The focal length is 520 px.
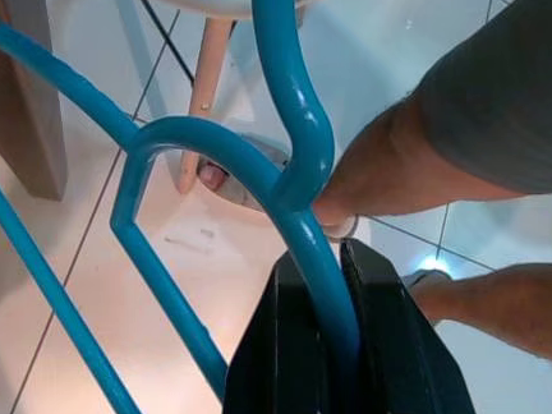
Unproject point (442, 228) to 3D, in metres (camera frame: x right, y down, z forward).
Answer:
(0.285, 0.035, 0.892)

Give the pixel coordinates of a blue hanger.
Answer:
(294, 141)

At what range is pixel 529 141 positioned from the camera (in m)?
0.27

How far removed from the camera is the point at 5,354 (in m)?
0.65

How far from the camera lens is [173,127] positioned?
0.09 m

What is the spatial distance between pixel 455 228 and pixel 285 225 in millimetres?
883

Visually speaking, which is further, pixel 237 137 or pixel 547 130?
pixel 547 130

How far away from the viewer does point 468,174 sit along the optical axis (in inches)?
13.50

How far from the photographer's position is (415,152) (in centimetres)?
38.2

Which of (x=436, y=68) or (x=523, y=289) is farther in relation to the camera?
(x=523, y=289)

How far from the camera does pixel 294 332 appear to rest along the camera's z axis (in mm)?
75

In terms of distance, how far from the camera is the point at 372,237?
0.84m

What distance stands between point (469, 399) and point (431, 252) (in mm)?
844

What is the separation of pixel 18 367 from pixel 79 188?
0.768 ft

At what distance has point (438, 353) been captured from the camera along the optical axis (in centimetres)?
7.5

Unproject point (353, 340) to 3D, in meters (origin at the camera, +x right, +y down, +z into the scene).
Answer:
(0.011, 0.019, 0.076)

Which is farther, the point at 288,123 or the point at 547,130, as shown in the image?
the point at 547,130

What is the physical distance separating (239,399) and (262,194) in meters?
0.03
